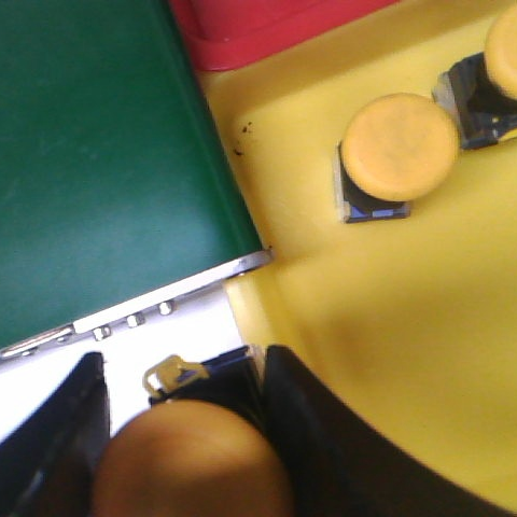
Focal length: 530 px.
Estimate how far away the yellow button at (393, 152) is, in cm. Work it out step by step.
Physical span ≈ 3.8 cm
Edge pixels: (359, 187), (440, 106)
Apparent span = sqrt((440 - 359)^2 + (187 - 106)^2) = 115 px
Depth = focal length * physical span / apparent span = 530 * 3.8 / 115 = 17.5 cm
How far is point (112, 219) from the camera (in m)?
0.21
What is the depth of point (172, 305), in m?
0.21
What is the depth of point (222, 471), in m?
0.09
